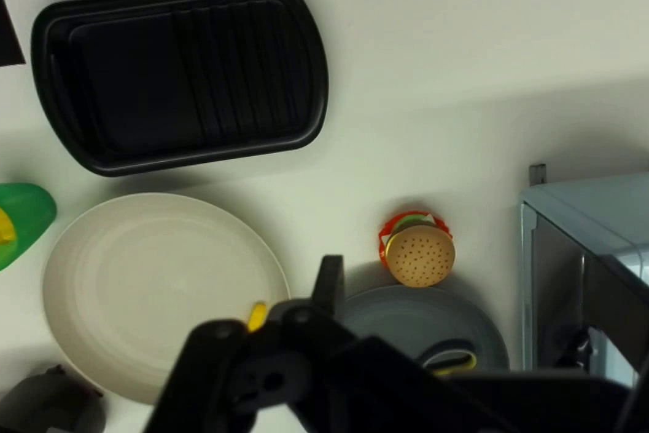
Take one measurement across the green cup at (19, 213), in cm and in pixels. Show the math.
True span ≈ 6.9 cm
Endpoints: (19, 183), (19, 256)
Apparent span = 256 - 183 = 73 px
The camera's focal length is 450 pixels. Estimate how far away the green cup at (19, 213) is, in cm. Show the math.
Distance = focal length × true span / apparent span = 450 × 6.9 / 73 = 42.5 cm
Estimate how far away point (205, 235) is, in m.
0.475
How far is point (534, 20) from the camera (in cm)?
43.6
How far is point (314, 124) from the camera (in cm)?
42.7
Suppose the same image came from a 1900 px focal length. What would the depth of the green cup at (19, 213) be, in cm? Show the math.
Distance = focal length × true span / apparent span = 1900 × 6.9 / 73 = 179.6 cm
